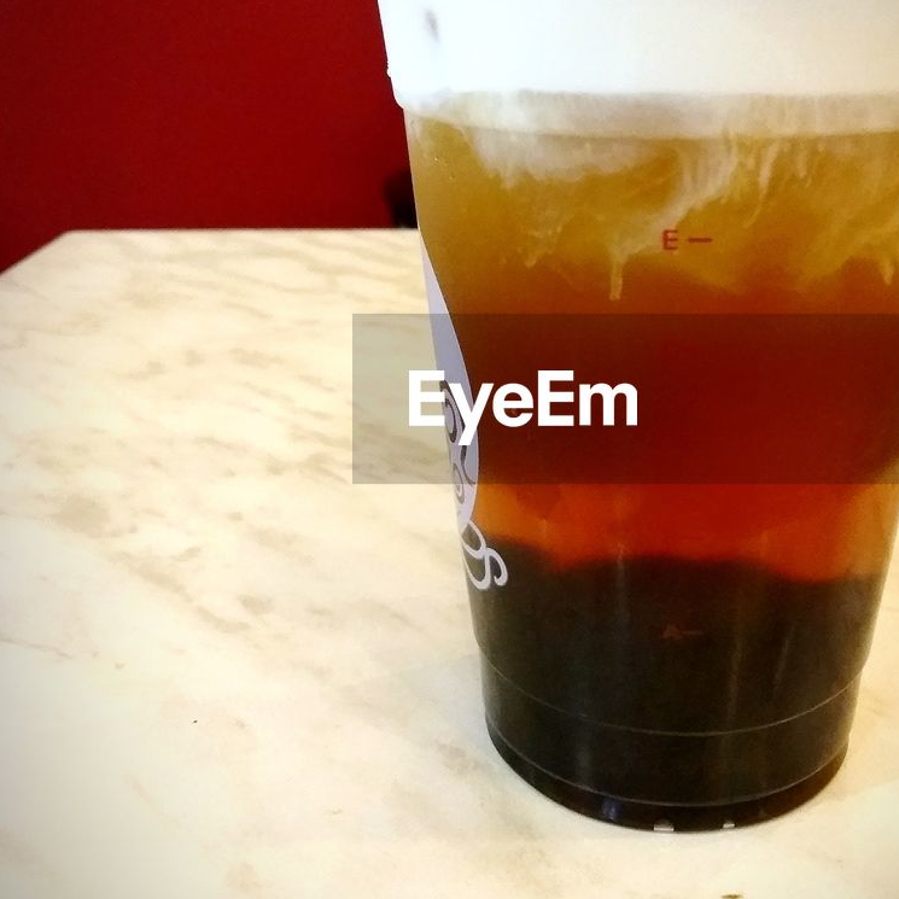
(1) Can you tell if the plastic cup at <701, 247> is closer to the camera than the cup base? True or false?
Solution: true
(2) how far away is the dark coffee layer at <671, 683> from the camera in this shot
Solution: 230 mm
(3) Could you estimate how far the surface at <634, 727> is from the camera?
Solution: 233 mm
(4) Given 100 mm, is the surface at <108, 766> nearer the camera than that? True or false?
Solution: false
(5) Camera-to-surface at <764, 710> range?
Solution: 232 mm
